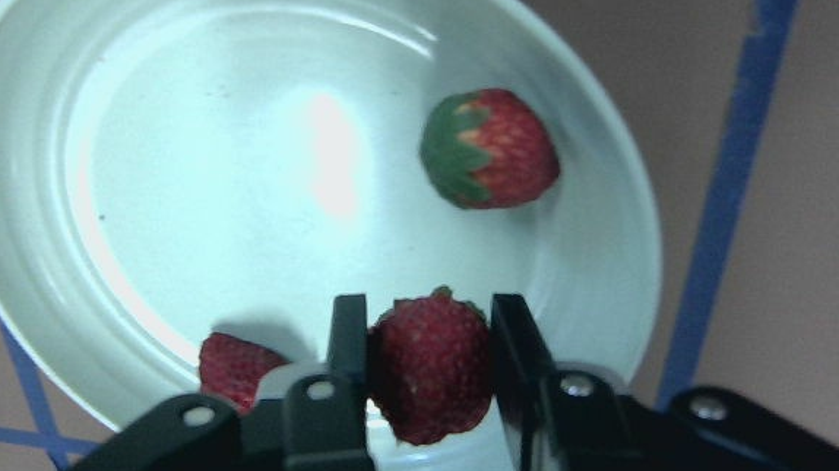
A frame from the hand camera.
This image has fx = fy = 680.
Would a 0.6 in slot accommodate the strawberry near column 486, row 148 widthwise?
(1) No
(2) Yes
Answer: 1
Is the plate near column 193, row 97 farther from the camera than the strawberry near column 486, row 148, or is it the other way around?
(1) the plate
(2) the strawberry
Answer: 1
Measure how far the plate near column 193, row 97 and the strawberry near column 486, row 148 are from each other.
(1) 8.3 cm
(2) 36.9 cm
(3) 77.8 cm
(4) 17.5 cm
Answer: 1
